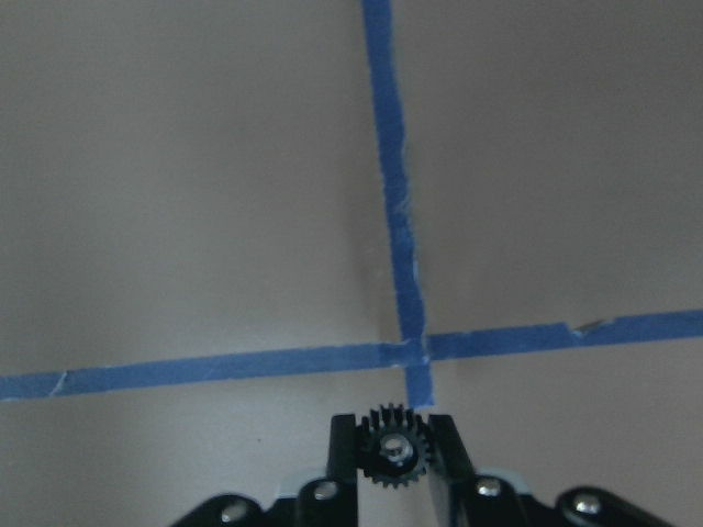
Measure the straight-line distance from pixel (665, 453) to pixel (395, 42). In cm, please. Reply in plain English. Roughly 17.6 cm in a straight line.
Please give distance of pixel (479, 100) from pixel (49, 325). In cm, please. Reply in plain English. Somewhere around 18.0 cm.
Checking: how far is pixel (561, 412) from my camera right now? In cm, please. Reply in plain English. About 18.6 cm.
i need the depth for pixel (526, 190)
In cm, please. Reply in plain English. 17.7 cm, roughly.
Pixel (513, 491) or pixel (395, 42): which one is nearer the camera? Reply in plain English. Pixel (513, 491) is nearer.
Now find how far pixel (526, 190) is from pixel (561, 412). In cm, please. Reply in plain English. About 8.2 cm apart.
